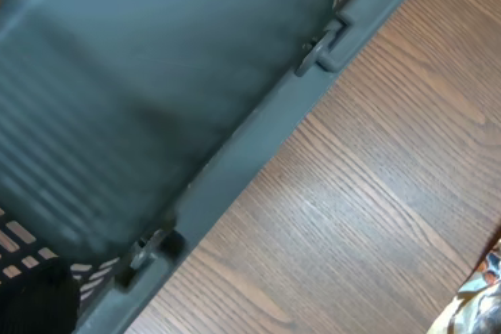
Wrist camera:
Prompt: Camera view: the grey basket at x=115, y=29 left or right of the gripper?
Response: left

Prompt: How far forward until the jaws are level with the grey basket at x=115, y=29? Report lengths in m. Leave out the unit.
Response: 0.325

